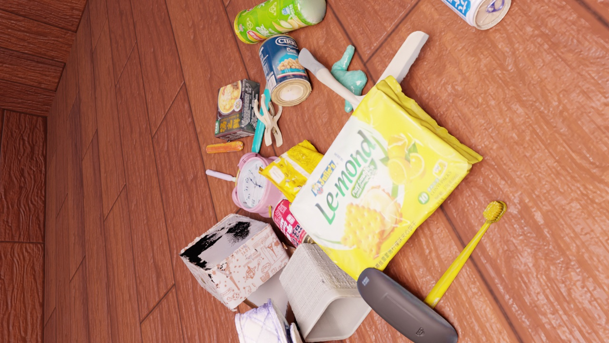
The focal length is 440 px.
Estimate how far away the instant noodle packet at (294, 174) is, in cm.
70.9
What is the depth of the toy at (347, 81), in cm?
70.2
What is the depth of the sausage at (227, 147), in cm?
99.2
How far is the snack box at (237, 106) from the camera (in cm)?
95.0
